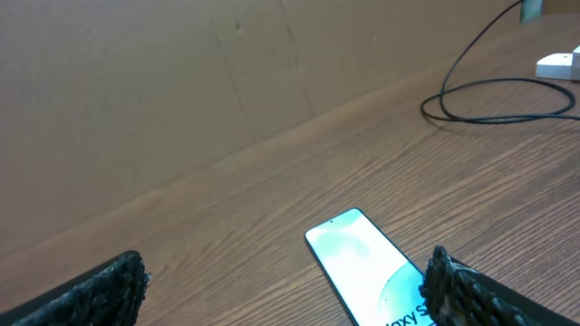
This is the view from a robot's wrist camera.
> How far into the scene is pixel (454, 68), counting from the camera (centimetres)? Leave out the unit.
68.0
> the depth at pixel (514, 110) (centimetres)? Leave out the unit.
45.5
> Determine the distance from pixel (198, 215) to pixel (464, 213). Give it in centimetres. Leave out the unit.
36.9
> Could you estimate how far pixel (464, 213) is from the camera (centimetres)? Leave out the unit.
31.5
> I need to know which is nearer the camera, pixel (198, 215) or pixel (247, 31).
pixel (198, 215)
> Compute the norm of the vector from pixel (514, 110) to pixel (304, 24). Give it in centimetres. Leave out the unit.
40.9
